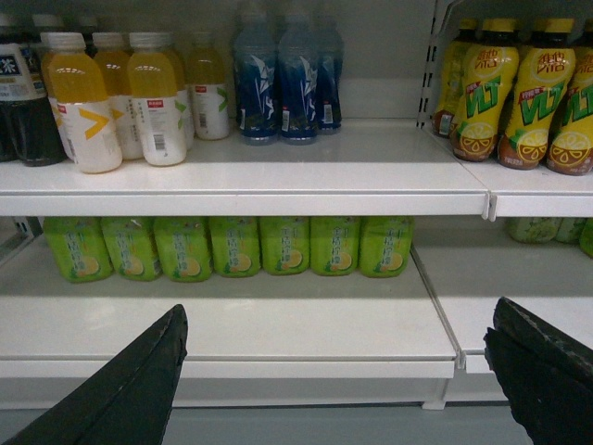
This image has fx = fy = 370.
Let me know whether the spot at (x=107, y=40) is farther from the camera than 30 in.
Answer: no
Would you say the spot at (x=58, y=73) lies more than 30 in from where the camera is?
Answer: no
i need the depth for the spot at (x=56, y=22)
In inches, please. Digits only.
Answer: 22.4
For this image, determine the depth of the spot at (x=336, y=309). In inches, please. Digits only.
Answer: 26.8
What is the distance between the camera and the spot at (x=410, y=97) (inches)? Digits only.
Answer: 30.4
